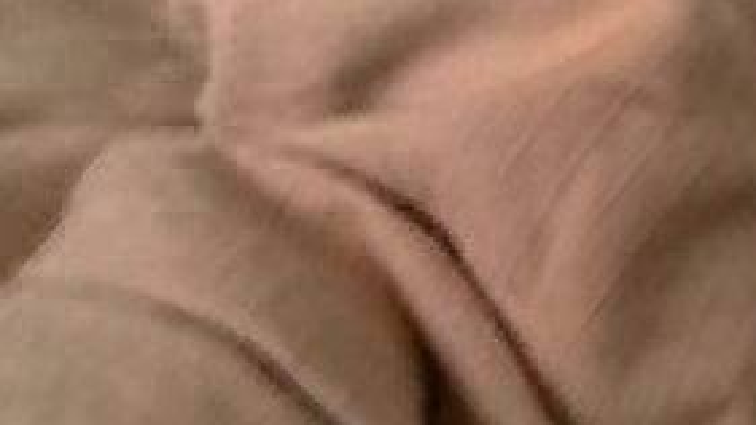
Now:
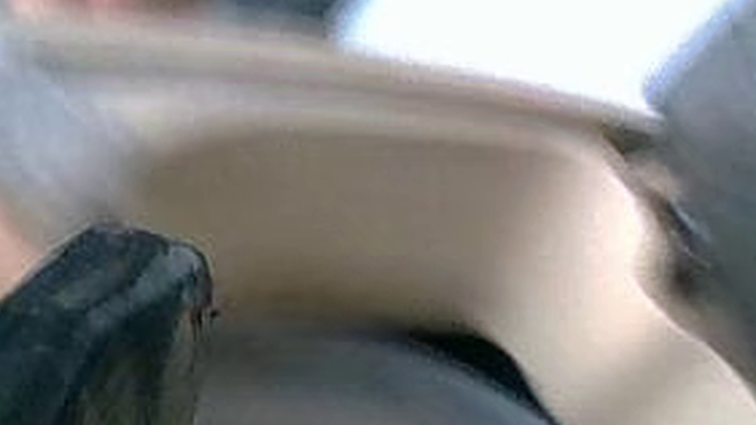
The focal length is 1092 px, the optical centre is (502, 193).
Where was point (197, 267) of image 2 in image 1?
on the gripper
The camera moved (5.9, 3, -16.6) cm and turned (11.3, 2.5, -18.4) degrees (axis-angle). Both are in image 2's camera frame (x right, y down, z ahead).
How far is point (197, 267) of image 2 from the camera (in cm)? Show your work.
Same point in image 1: it moves with the camera, so can't triangulate
Estimated depth ≈ 9.3 cm
